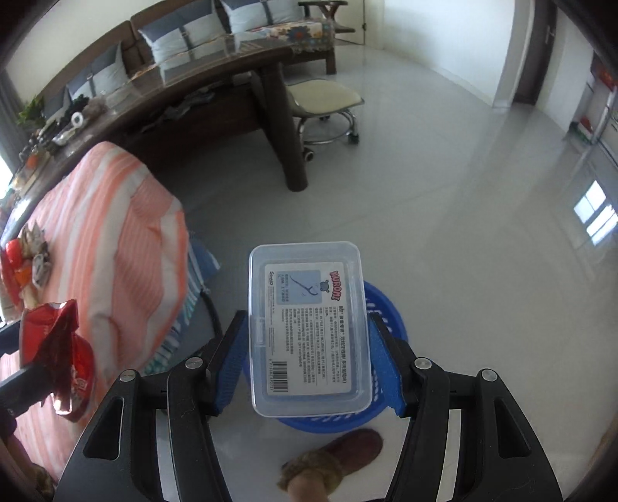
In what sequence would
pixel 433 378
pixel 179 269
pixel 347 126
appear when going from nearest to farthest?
pixel 433 378, pixel 179 269, pixel 347 126

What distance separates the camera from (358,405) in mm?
91

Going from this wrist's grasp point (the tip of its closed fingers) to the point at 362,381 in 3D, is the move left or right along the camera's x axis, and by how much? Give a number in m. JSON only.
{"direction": "right", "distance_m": 0.024}

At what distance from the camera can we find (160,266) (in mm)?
264

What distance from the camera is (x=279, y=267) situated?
0.375 feet

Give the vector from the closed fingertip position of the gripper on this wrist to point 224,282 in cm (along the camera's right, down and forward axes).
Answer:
(-23.7, 4.2, 53.2)

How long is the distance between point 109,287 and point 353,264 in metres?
0.23

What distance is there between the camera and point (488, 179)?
781 mm

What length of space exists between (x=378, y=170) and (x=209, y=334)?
0.78 m

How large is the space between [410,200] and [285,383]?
0.79 metres

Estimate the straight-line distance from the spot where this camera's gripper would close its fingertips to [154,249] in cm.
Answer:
23.9

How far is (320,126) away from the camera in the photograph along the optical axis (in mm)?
954

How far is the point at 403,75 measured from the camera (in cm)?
133.0

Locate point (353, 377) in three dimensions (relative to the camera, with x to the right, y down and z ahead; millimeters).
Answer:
(21, 54, 94)

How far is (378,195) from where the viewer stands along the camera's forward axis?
30.09 inches

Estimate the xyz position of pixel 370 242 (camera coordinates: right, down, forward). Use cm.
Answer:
(18.9, -3.8, 68.6)

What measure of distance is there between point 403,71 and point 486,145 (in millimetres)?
1025

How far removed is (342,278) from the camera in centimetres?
11.4

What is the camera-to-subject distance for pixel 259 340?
0.328ft

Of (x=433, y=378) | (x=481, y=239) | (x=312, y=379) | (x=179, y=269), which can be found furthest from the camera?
(x=481, y=239)

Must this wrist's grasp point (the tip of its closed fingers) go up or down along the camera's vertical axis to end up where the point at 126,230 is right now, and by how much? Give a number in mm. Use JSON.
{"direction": "up", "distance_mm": 65}

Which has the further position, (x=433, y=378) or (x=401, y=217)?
(x=401, y=217)

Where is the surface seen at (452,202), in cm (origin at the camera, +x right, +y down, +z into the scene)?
(53.0, -19.1, 73.5)

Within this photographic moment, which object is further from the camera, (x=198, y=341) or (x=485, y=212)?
(x=485, y=212)

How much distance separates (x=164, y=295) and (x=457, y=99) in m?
1.91

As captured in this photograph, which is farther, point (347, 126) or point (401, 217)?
point (347, 126)

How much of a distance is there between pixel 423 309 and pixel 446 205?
396 mm
